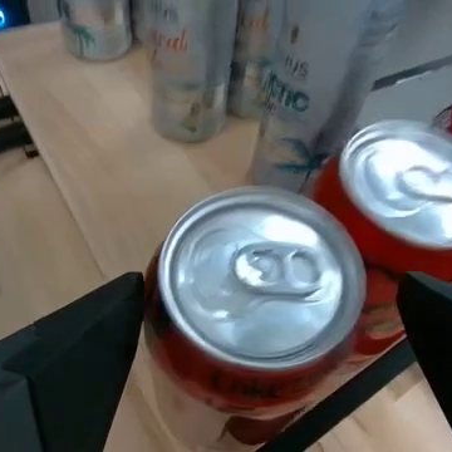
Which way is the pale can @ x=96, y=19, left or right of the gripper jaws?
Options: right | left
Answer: left
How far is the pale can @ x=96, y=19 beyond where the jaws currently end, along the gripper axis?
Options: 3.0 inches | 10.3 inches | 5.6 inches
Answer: 10.3 inches
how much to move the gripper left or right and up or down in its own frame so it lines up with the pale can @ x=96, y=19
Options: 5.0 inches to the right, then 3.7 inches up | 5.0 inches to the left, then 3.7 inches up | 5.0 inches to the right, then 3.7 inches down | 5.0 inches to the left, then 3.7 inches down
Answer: 5.0 inches to the left, then 3.7 inches up
